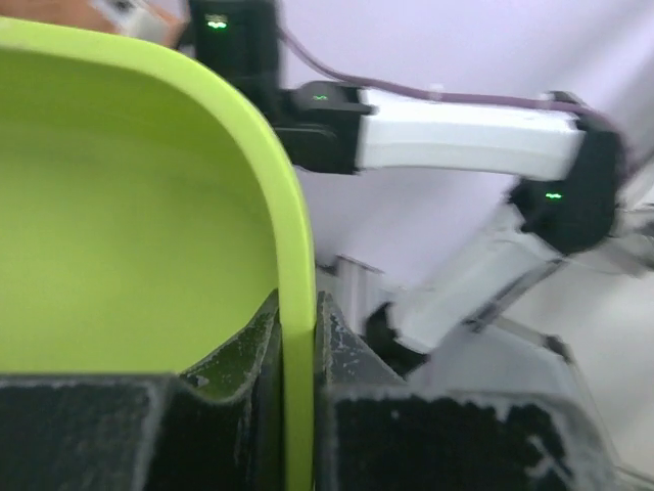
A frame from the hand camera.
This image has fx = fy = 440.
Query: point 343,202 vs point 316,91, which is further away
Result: Farther: point 343,202
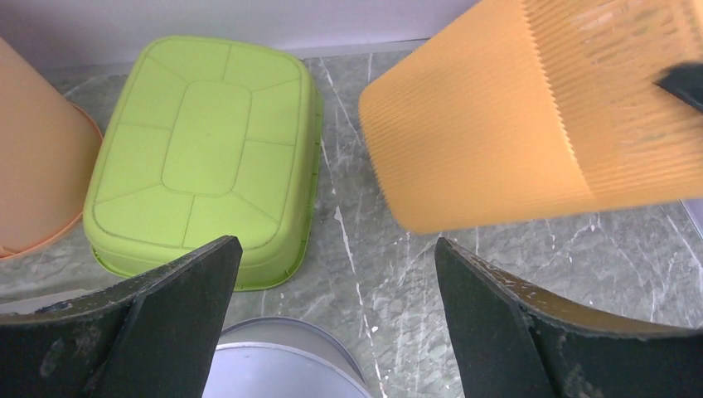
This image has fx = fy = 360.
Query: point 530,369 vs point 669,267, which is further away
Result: Farther: point 669,267
